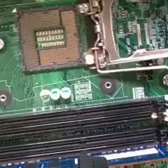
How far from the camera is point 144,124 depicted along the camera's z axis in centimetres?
21.1

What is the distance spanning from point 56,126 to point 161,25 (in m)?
0.10

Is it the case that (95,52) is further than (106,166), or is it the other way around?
(95,52)

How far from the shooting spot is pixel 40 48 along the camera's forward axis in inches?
8.18

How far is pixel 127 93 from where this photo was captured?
0.21m

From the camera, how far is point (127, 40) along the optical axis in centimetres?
21.1

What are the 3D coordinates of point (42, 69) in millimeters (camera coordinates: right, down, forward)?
(-29, -10, 206)

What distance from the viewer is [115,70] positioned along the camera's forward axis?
20.3 centimetres

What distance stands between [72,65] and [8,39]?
0.161 feet

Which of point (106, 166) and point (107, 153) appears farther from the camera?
point (107, 153)

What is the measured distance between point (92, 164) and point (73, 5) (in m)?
0.11

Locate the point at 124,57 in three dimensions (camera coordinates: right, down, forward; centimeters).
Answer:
(2.8, -1.9, 21.1)

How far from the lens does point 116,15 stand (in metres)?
0.21

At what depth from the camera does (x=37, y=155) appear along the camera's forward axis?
207mm

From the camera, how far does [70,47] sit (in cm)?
20.7

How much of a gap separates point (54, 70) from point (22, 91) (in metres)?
0.03

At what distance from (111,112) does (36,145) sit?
57 millimetres

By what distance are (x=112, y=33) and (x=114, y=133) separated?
0.229ft

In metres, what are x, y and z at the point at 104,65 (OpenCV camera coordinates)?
(0.014, -0.013, 0.204)

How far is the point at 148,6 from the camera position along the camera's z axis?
21.1 cm
